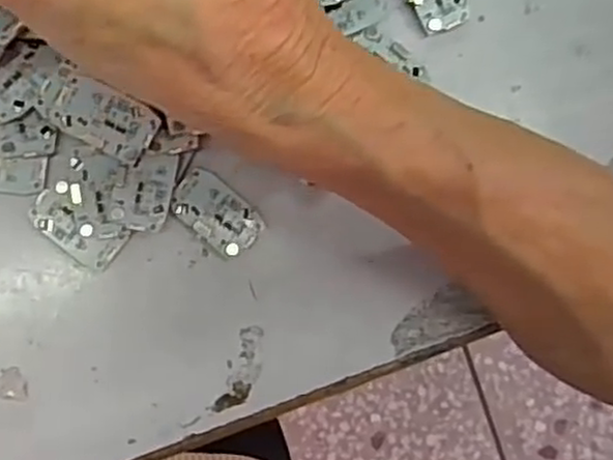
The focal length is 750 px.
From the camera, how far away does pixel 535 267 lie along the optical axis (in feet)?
0.64

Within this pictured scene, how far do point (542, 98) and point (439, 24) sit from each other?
0.05m

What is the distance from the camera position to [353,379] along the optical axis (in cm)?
25.1

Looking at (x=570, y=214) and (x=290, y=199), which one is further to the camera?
(x=290, y=199)

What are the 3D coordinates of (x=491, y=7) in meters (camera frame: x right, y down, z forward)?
(0.063, -0.077, 0.269)

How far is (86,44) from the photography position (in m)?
0.13

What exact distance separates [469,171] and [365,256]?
83 millimetres

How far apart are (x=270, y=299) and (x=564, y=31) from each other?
142 mm

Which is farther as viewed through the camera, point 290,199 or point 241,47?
point 290,199

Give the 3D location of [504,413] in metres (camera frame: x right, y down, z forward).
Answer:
(0.282, 0.267, 1.143)

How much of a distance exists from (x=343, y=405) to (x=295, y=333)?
0.86m

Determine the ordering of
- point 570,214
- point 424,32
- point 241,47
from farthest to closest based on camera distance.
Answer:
point 424,32
point 570,214
point 241,47

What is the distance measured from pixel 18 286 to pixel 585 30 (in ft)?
0.70

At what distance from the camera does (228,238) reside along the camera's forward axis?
23.7 centimetres

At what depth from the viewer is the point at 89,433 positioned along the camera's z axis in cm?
23.0

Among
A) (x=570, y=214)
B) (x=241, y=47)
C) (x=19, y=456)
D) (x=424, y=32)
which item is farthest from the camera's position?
(x=424, y=32)

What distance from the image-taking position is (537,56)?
27.5 cm

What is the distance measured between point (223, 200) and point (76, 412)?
8.1 centimetres

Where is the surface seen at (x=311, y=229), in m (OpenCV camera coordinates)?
(0.001, 0.000, 0.251)

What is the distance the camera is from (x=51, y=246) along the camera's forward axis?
0.23 metres

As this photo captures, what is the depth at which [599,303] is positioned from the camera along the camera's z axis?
20.5cm

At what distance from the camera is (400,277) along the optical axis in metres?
0.26

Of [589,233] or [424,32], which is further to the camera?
[424,32]
